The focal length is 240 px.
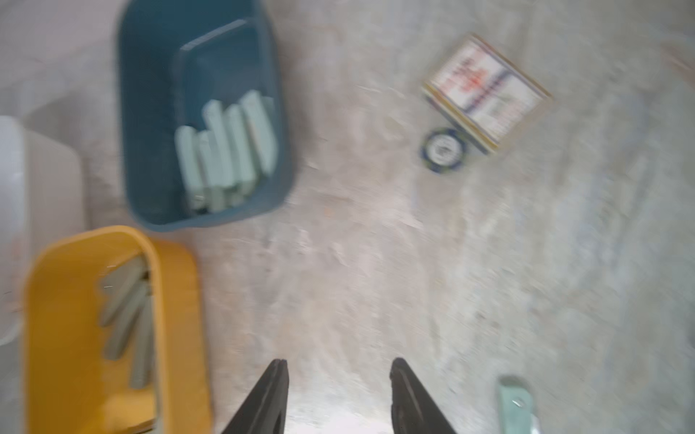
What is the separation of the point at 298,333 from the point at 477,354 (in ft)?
0.556

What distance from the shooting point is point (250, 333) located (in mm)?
269

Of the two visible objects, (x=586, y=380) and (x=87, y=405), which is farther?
(x=87, y=405)

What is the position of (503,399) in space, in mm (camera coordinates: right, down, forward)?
(139, 134, 203)

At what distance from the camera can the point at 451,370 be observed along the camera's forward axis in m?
0.216

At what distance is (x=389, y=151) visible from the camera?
24.9 centimetres

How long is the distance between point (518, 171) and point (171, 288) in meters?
0.350

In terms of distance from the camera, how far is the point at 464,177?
23.1 cm

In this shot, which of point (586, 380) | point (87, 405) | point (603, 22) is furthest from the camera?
point (87, 405)

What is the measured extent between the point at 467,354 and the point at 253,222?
0.810ft

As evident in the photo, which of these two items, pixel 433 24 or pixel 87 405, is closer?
pixel 433 24

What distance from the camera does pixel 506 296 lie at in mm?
213

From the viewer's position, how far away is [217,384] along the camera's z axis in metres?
0.274

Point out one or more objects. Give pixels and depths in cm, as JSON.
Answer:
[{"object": "loose teal knife", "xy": [516, 401], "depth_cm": 20.2}, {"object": "small printed card box", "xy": [485, 94], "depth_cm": 21.8}, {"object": "round blue chip", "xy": [441, 150], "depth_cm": 23.4}]

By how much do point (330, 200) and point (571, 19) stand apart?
0.883ft

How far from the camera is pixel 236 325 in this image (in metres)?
0.275

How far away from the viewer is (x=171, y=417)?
21.8 cm

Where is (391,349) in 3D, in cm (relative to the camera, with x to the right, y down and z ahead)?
(5.1, 10.8, 23.1)
